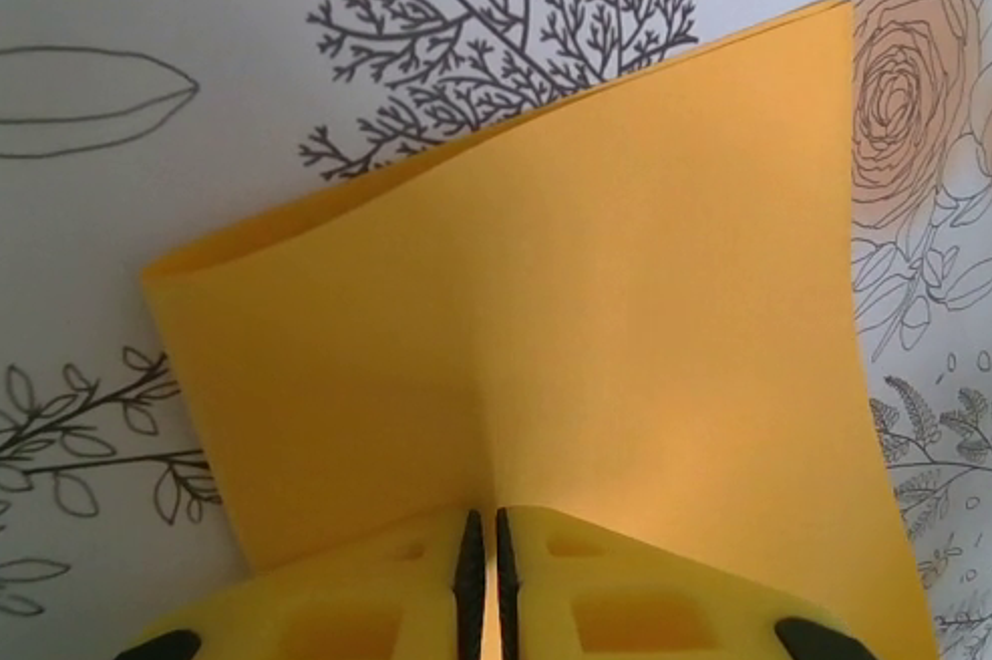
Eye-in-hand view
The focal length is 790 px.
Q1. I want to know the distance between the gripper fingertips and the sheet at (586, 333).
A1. Distance is 28 mm.

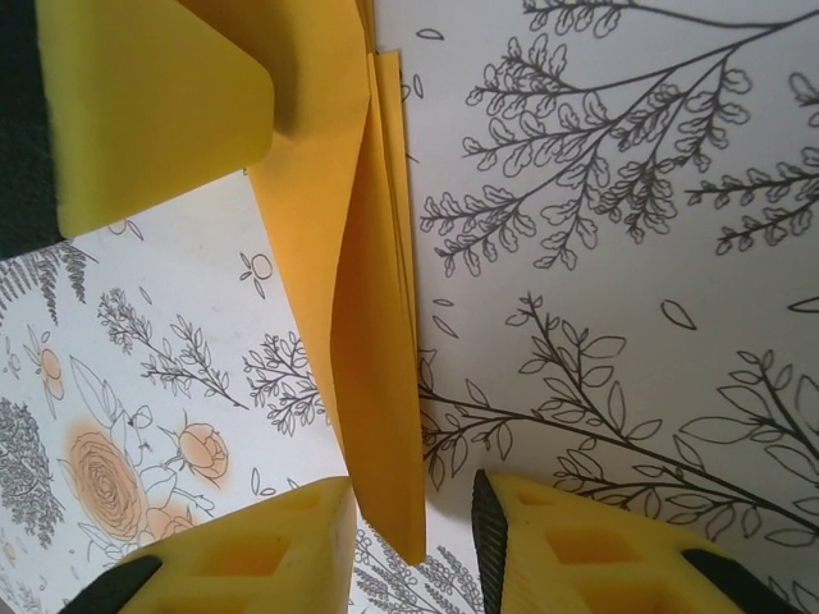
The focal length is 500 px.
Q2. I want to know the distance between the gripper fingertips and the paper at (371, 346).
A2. Distance is 30 mm.

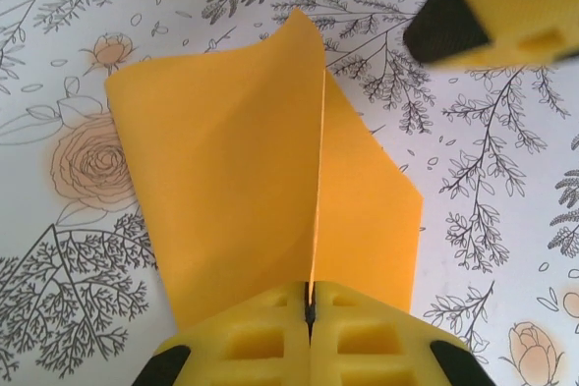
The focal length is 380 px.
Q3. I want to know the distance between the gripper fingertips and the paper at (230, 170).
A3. Distance is 63 mm.

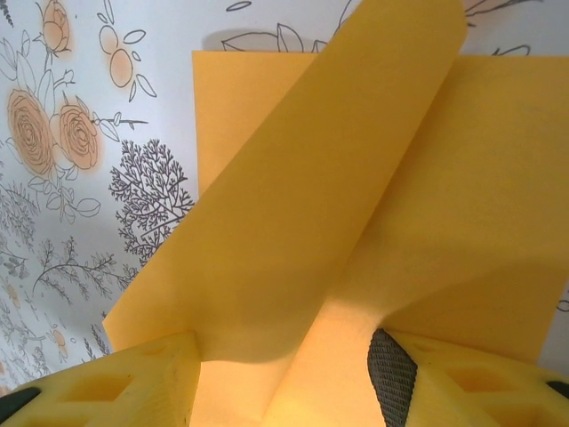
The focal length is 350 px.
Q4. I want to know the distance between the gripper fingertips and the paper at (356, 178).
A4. Distance is 49 mm.

